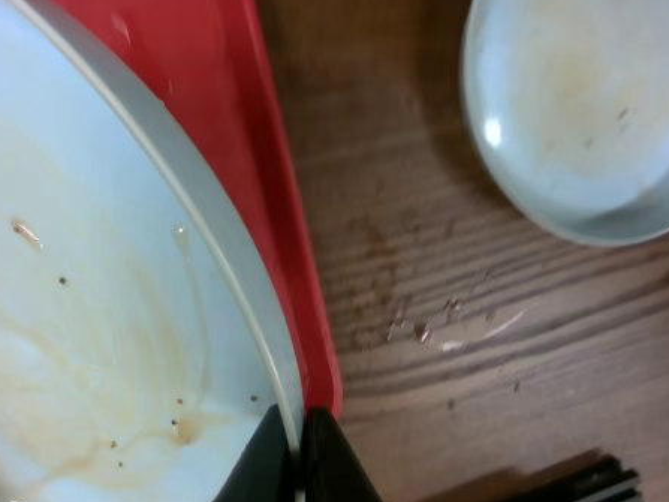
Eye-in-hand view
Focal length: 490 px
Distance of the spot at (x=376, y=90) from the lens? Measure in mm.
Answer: approximately 239 mm
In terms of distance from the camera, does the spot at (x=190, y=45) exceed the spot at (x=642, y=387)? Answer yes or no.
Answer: no
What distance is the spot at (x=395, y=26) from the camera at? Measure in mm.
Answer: approximately 237 mm
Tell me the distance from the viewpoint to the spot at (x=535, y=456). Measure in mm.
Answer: approximately 303 mm
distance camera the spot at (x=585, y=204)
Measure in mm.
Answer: approximately 279 mm
